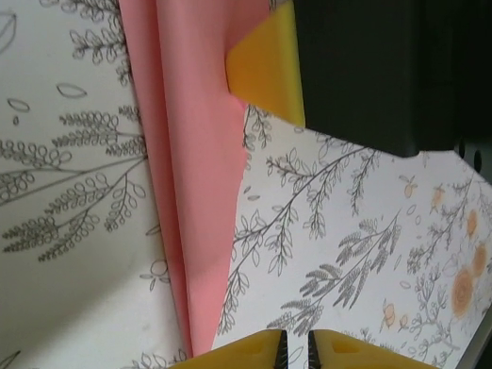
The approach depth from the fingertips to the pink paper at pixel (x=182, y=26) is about 5.6 cm.
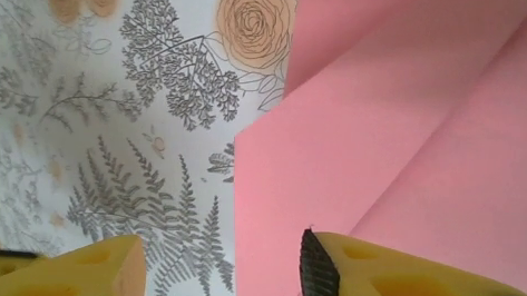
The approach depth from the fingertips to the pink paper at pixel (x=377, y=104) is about 5.6 cm.
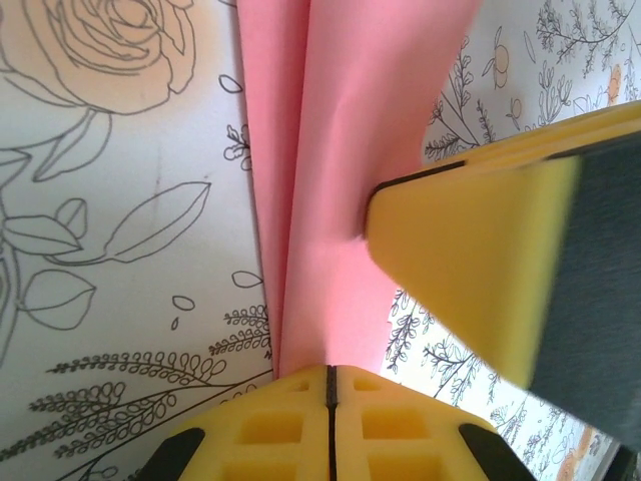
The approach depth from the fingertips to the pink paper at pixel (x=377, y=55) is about 2.7 cm.
